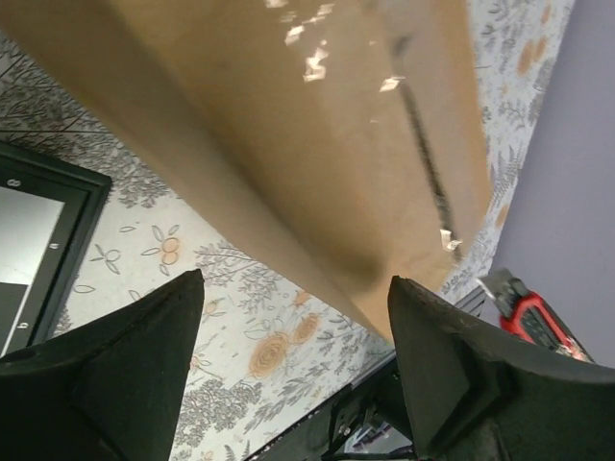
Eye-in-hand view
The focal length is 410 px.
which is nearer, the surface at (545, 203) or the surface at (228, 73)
The surface at (228, 73)
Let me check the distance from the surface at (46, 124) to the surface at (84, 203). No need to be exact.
4 cm
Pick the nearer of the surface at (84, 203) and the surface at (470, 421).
The surface at (470, 421)
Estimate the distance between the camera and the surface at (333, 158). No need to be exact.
11 cm
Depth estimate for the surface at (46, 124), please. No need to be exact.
17 cm
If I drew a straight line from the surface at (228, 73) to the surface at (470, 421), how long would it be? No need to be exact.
8 cm
